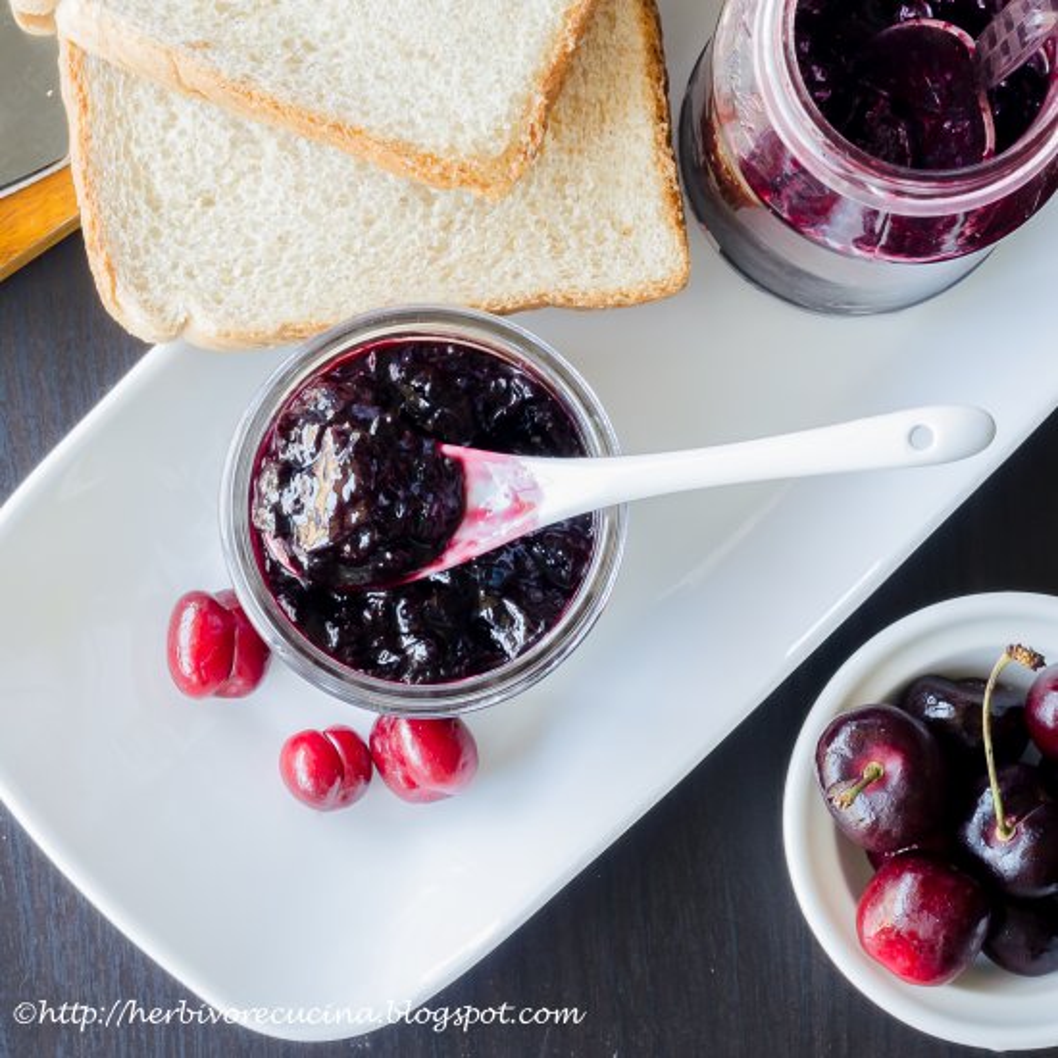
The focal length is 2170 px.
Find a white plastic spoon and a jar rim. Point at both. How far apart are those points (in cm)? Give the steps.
White plastic spoon: pixel (699, 468), depth ~ 37.4 cm
Jar rim: pixel (266, 601), depth ~ 39.0 cm
Offset across the image ~ 8.0 cm
Depth offset = 39.0 - 37.4 = 1.6 cm
Total distance = sqrt(offset across the image**2 + depth offset**2) = sqrt(8.0**2 + 1.6**2) = 8.2 cm
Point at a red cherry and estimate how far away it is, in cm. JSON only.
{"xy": [922, 918], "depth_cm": 40.7}
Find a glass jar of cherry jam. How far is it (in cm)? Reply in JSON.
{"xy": [360, 441], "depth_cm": 37.3}
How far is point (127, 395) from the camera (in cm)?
42.4
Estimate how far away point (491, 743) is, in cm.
44.0
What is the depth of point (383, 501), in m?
0.373
